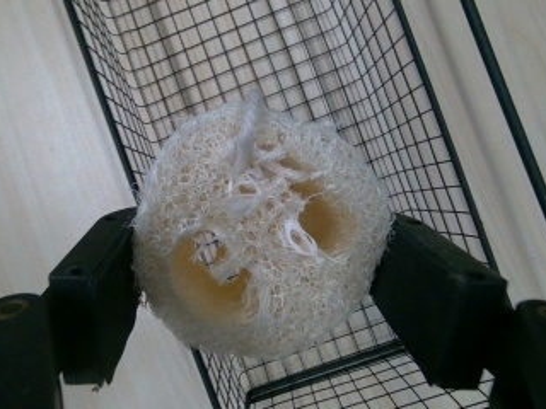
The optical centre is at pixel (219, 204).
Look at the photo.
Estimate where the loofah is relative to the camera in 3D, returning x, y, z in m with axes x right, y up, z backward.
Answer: (0.008, -0.003, -0.070)
